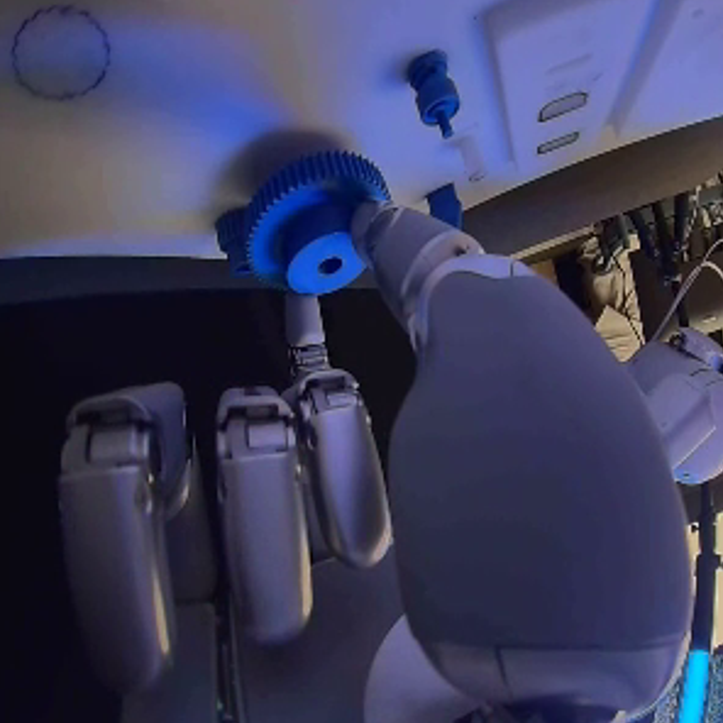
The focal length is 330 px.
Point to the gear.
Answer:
(316, 225)

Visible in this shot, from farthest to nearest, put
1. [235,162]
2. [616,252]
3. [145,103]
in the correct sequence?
1. [616,252]
2. [235,162]
3. [145,103]

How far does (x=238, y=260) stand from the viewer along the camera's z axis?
0.464 feet

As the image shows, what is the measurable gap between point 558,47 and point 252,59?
0.305ft

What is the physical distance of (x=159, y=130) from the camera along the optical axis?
3.15 inches

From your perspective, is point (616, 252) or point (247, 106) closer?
point (247, 106)

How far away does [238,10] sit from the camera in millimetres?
56

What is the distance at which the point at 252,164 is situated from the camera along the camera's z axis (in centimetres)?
11.6

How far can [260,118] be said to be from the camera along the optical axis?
94 mm

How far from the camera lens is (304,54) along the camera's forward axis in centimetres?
7.5

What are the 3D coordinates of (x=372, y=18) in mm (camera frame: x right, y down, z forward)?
(1, -72, 69)

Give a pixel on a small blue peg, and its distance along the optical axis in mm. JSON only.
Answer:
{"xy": [431, 84], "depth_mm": 87}

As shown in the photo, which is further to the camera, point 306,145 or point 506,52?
point 306,145

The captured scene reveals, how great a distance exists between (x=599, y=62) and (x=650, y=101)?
2.50 inches

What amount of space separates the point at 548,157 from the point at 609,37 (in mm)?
99

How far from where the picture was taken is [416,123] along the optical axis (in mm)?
121

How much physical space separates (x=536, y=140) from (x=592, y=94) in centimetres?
3.8

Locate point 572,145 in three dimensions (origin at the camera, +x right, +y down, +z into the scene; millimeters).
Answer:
(118, -99, 146)

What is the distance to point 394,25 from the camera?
72 mm
